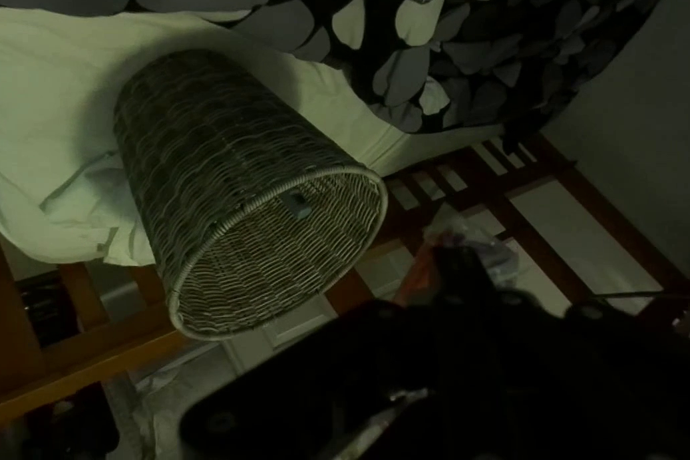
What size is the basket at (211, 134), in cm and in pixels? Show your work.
Physical size: about 33.6 cm
Opposite edges: (215, 51), (295, 308)
Apparent size = sqrt((295 - 215)^2 + (308 - 51)^2) = 269 px
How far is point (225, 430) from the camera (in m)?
0.08
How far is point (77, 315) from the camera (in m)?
0.77
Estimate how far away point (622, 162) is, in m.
1.47
